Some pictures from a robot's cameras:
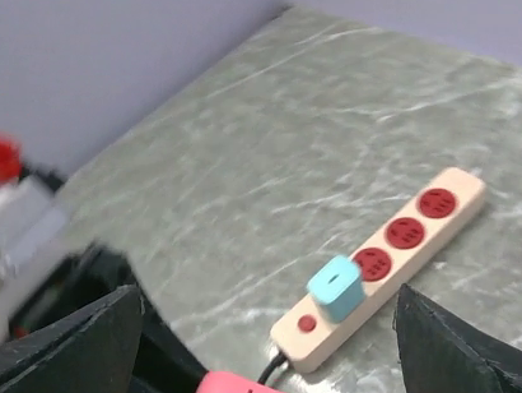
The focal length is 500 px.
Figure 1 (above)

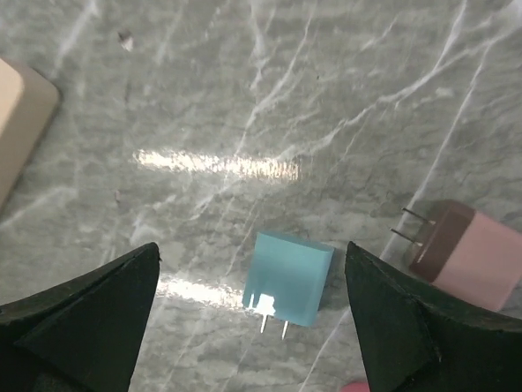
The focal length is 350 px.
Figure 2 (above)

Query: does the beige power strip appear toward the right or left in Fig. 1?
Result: right
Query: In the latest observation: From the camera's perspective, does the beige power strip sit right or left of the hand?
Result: left
